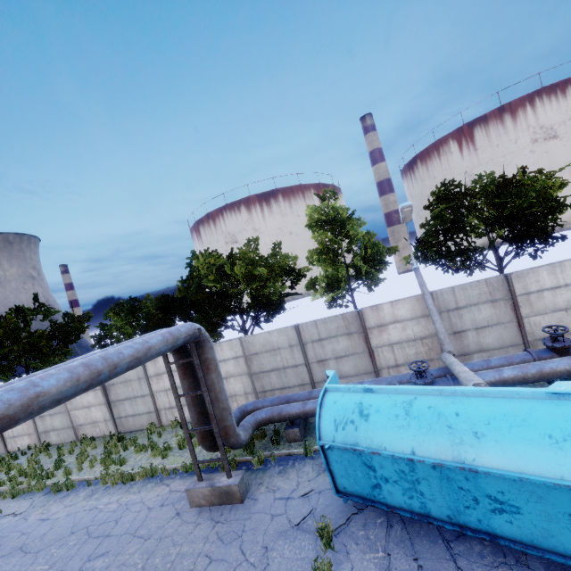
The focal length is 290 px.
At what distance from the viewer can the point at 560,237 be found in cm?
1398

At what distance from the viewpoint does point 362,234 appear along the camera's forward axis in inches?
728

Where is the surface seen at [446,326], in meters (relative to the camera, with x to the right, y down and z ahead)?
(6.66, 1.68, 11.81)

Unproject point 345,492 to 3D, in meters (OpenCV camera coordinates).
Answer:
(1.39, 4.79, 6.59)

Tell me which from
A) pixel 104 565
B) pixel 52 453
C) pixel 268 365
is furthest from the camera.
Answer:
pixel 52 453

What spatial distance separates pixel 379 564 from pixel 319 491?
8.05ft

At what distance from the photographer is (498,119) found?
64875 millimetres

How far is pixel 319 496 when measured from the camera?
25.0 feet

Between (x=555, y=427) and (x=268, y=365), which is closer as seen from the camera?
(x=555, y=427)

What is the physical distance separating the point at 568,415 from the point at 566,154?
84241 millimetres

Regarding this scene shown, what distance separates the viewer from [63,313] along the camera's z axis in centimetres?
2191

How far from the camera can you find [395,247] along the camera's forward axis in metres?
17.3

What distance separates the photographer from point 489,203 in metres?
13.5

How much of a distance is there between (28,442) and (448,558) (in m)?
22.9

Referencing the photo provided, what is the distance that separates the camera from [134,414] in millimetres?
15648

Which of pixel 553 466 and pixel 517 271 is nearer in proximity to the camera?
pixel 553 466

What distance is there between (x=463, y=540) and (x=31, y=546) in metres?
12.1

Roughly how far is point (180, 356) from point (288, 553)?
5701 millimetres

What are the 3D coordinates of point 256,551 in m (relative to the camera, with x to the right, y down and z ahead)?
(-0.66, 6.09, 6.52)

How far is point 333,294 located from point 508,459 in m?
13.5

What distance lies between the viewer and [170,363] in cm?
858

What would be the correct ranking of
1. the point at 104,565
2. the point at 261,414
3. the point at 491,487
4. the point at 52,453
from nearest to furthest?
the point at 491,487 < the point at 104,565 < the point at 261,414 < the point at 52,453

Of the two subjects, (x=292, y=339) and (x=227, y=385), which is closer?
(x=292, y=339)
